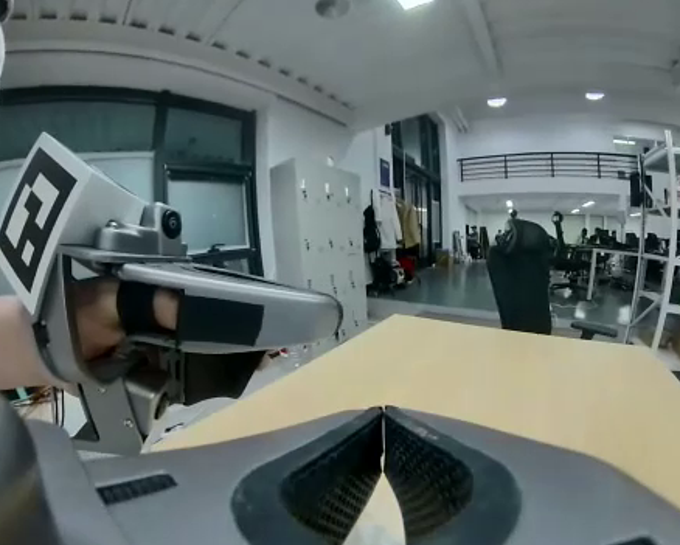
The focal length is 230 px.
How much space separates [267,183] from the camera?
209.7cm

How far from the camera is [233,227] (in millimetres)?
2202

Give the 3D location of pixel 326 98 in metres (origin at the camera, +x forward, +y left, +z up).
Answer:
(2.330, 0.203, 1.885)

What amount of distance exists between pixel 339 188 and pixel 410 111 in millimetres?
1203

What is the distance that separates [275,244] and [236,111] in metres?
1.41

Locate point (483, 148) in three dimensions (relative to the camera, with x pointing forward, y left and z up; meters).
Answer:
(3.859, -2.686, 2.528)

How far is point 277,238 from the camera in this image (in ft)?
6.85

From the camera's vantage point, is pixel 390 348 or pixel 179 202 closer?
pixel 390 348

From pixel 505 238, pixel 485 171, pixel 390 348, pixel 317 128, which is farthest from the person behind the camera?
pixel 485 171

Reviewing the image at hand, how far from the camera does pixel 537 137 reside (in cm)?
310.8

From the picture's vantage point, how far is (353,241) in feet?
7.60

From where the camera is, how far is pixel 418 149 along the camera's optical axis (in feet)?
13.99

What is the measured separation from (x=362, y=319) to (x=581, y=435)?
2287 mm

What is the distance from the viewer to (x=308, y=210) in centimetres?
190.0

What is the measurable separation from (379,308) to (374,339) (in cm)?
209.8

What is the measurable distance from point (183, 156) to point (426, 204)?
12.987 feet

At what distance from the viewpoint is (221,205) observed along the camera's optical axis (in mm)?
2108

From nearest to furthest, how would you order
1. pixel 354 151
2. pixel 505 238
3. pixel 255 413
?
pixel 255 413
pixel 505 238
pixel 354 151

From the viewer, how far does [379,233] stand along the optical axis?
9.318ft

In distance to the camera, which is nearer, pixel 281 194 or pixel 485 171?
pixel 281 194

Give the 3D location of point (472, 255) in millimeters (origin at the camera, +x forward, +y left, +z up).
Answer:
(4729, -2923, 434)

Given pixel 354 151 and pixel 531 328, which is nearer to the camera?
pixel 531 328

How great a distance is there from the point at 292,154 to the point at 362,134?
4.127 feet
